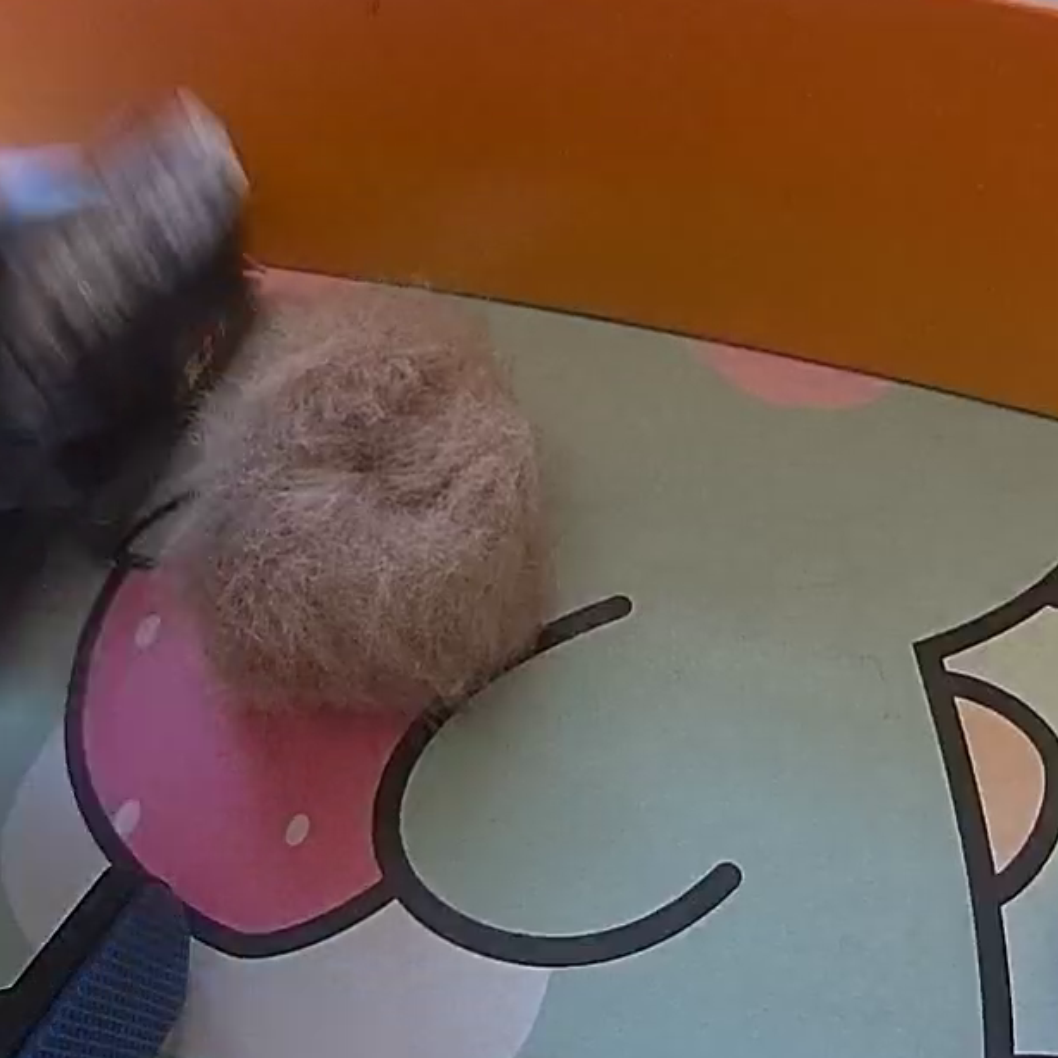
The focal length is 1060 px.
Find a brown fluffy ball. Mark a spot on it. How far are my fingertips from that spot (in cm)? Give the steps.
Where the fingertips would meet: at (632, 856), depth ~ 12.9 cm
Brown fluffy ball: at (366, 538), depth ~ 10.4 cm
Ahead = object depth - fingertip depth = 10.4 - 12.9 = -2.5 cm
Right of the fingertips ~ -2.7 cm
Down from the fingertips ~ -3.9 cm
Straight-line distance = sqrt(ahead**2 + right**2 + down**2) = sqrt((-2.5)**2 + (-2.7)**2 + (-3.9)**2) = 5.4 cm
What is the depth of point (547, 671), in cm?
12.8
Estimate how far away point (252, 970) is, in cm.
10.7
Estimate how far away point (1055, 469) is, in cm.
14.3
